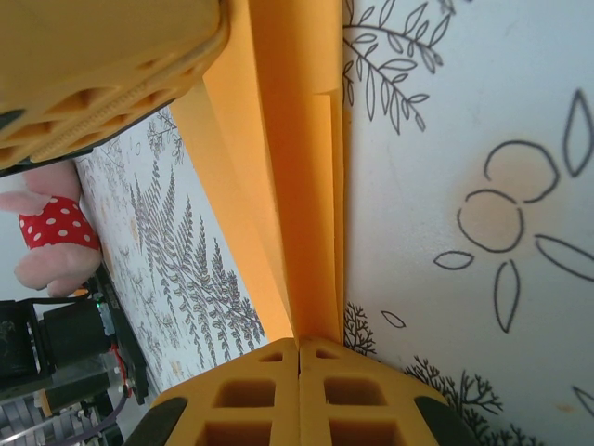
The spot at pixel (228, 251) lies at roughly 5.0 inches from the camera.
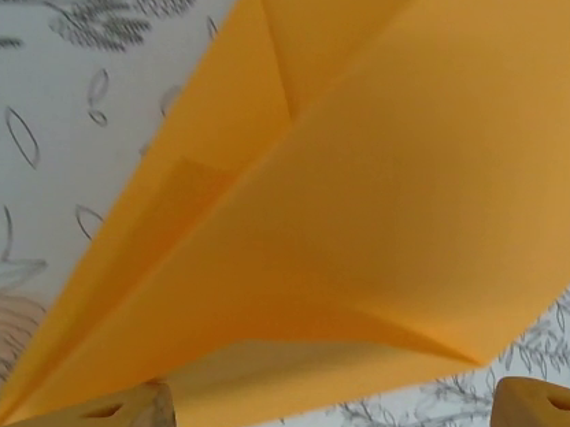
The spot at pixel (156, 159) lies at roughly 5.0 inches from the camera.
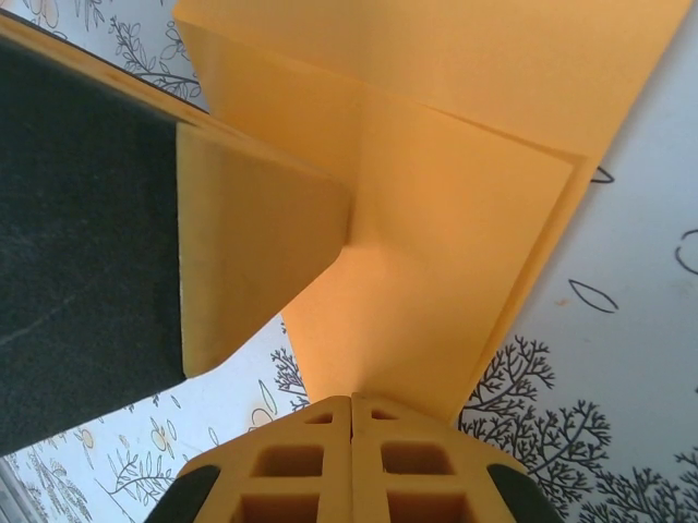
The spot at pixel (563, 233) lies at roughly 2.6 inches from the camera.
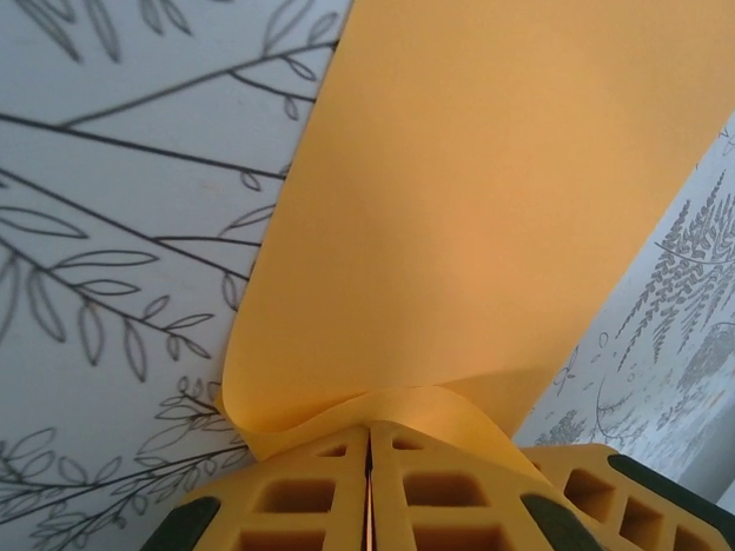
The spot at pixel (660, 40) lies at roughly 3.5 inches from the camera.
